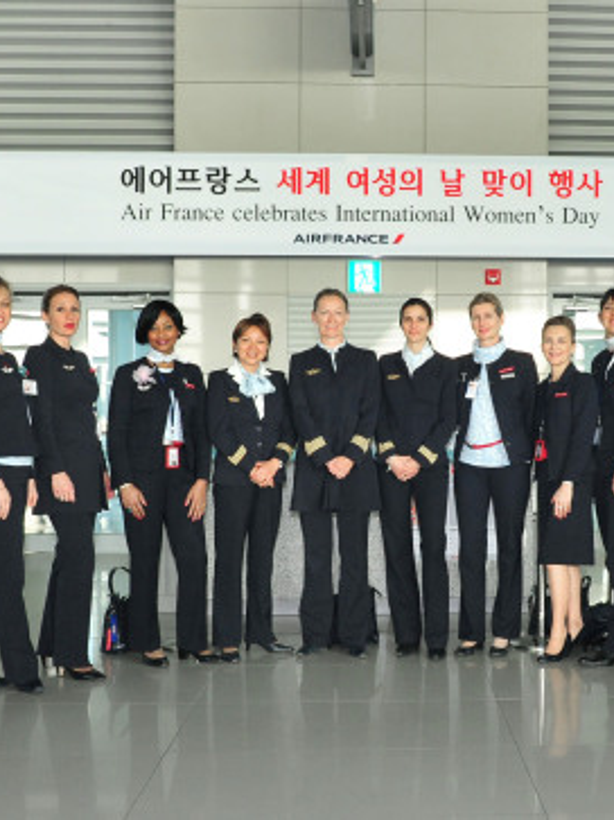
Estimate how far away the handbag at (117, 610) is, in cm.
567.2
